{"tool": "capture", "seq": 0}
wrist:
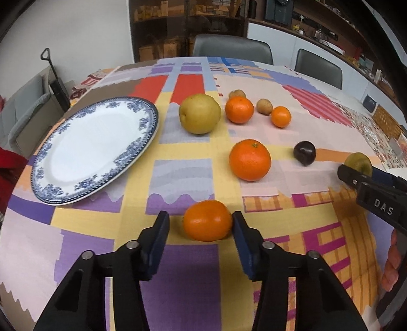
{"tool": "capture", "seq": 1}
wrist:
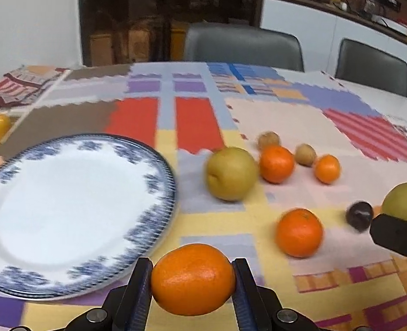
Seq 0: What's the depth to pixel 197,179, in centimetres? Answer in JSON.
{"estimate_cm": 15.0}
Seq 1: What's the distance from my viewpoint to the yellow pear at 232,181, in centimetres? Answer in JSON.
{"estimate_cm": 22.6}
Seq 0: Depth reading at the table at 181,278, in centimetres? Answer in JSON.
{"estimate_cm": 9.3}
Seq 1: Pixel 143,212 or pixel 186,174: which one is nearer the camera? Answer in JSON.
{"estimate": "pixel 143,212"}
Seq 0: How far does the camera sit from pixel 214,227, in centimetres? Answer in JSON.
{"estimate_cm": 9.9}
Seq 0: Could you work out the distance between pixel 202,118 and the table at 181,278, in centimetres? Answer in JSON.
{"estimate_cm": 15.1}
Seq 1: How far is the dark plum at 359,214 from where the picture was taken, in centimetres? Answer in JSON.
{"estimate_cm": 22.1}
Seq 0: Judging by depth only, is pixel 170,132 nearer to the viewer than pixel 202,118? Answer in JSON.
{"estimate": false}
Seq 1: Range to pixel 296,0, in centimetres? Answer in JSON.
{"estimate_cm": 101.0}
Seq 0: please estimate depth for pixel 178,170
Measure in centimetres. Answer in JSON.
{"estimate_cm": 15.7}
